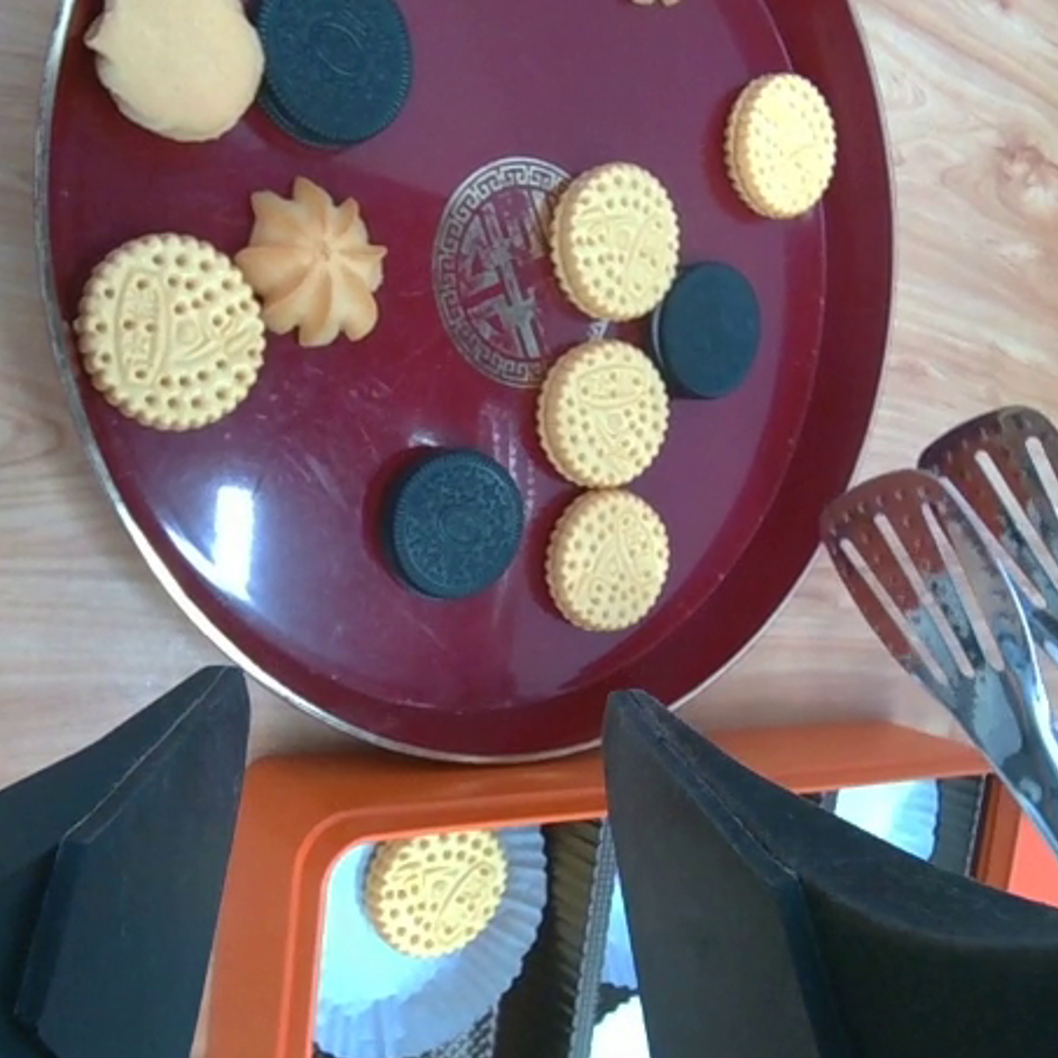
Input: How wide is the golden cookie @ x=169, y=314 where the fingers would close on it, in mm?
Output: 47 mm.
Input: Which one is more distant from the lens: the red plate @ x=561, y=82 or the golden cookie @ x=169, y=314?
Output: The red plate.
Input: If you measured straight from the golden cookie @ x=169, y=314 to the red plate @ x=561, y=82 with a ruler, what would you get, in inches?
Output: 6.0 in.
